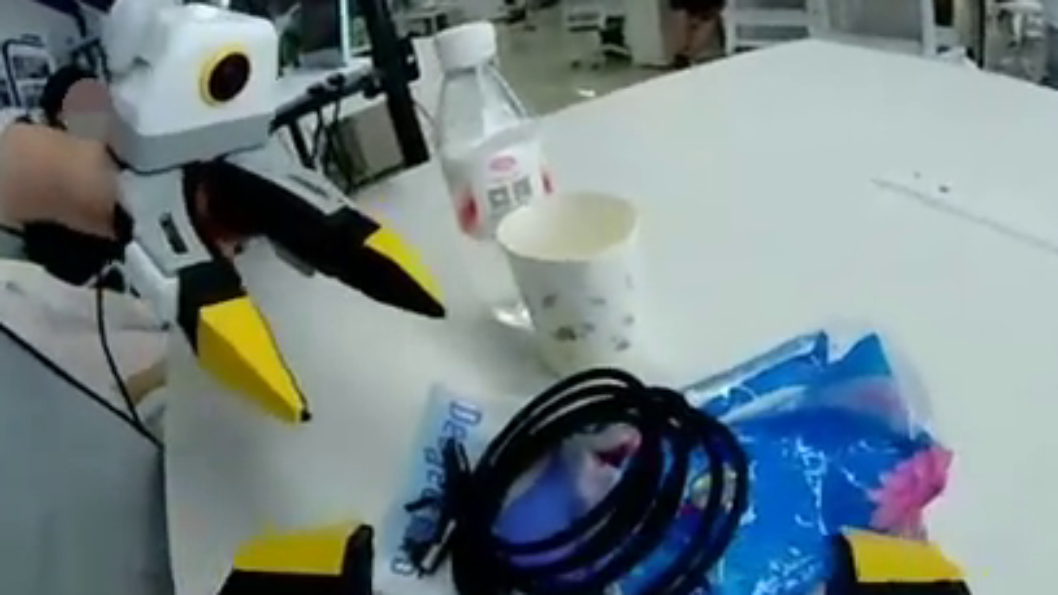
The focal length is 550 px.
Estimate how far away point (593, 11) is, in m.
4.36
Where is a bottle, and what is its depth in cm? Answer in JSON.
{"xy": [490, 144], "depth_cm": 26.9}
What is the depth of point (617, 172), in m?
0.50
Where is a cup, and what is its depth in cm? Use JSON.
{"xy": [580, 232], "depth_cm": 28.5}
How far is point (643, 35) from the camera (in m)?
3.99
